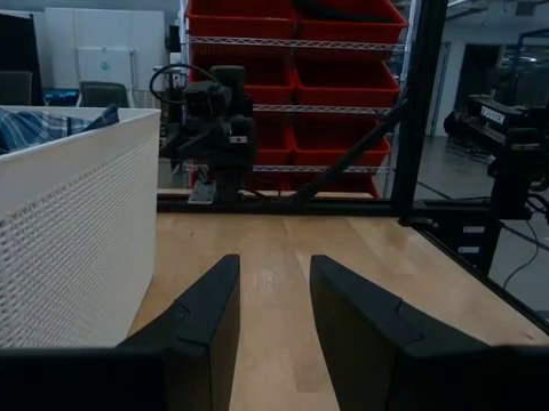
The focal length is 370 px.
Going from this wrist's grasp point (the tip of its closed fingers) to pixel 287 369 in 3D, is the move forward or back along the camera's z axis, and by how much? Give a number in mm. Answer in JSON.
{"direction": "forward", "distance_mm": 233}

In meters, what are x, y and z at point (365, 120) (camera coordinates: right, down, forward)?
(0.245, -0.232, 1.034)

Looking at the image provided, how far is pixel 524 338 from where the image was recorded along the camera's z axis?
0.41m

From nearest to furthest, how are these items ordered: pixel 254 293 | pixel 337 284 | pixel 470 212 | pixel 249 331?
pixel 337 284 → pixel 249 331 → pixel 254 293 → pixel 470 212

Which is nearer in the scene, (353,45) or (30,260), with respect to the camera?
(30,260)

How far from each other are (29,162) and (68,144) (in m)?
0.04

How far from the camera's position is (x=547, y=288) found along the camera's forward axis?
2.09 m

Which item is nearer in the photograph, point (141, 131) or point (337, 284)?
point (337, 284)

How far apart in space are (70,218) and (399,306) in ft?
0.63

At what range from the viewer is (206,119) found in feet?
1.92

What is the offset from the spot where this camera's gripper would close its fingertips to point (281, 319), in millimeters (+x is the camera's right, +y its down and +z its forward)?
(6, 108, 308)

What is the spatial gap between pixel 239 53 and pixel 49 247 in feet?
2.78

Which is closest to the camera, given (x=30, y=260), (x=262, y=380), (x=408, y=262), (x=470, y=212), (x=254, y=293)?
(x=30, y=260)

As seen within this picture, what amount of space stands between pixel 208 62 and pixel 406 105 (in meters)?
0.50

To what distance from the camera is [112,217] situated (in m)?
0.28

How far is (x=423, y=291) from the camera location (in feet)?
1.63

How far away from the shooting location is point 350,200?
812mm

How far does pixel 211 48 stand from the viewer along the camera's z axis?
91.2 centimetres

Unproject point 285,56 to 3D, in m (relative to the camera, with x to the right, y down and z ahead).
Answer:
(0.025, -0.375, 0.938)

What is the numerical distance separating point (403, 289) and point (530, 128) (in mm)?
472

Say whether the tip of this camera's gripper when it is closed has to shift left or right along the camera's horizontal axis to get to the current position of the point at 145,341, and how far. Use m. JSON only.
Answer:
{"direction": "left", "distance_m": 0.022}

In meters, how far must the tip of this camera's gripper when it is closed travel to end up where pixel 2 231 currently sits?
0.12

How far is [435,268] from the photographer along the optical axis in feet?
1.86

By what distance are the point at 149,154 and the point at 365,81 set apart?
0.77 metres

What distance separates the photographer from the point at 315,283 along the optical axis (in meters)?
0.10

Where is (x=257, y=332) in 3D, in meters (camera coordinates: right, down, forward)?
(-0.018, 0.136, 0.392)

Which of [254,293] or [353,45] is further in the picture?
[353,45]
